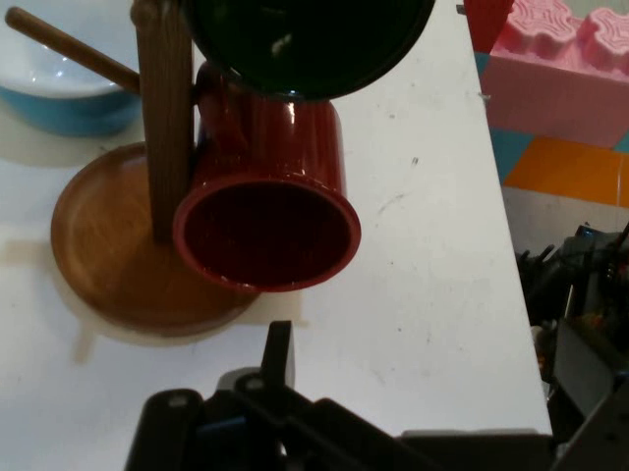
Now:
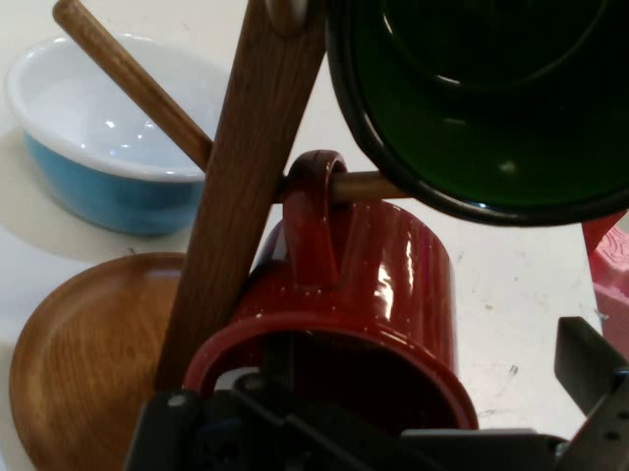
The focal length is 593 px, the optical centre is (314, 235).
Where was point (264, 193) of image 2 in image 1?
[184, 103]
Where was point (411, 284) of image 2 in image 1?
[300, 134]
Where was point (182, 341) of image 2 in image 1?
[163, 209]
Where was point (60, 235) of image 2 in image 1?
[43, 152]
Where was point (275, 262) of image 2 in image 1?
[209, 140]
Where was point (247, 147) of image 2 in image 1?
[162, 78]
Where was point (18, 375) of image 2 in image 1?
[60, 259]
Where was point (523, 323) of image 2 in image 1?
[420, 121]
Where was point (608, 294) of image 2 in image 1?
[524, 61]
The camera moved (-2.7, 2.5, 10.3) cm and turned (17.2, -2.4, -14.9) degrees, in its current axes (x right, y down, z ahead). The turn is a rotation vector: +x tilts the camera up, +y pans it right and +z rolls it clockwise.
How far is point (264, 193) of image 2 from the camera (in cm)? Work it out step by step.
Match in image 1: (184, 103)
Lens distortion: small
Corrected for the turn = (184, 103) rotated by (-17.2, 2.4, 14.9) degrees = (227, 257)
Shift in y = 257 - 193 = 64 px
Pixels from centre = 257 - 235 = 22 px
Depth = (focal length * move down - pixels from centre * move ahead) / shift = (593 * 2.5 - 22 * 10.3) / 64 = (1482.5 - 226.6) / 64 = 1255.9 / 64 = 19.6 cm
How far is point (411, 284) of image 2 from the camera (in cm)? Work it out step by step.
Match in image 1: (300, 134)
Lens distortion: small
Corrected for the turn = (300, 134) rotated by (-17.2, 2.4, 14.9) degrees = (328, 314)
Shift in x = 328 - 411 = -83 px
Pixels from centre = 328 - 314 = 14 px
Depth = (focal length * move right - pixels from centre * move ahead) / shift = (593 * (-2.7) - 14 * 10.3) / (-83) = (-1601.1 - 144.2) / (-83) = -1745.3 / (-83) = 21.0 cm
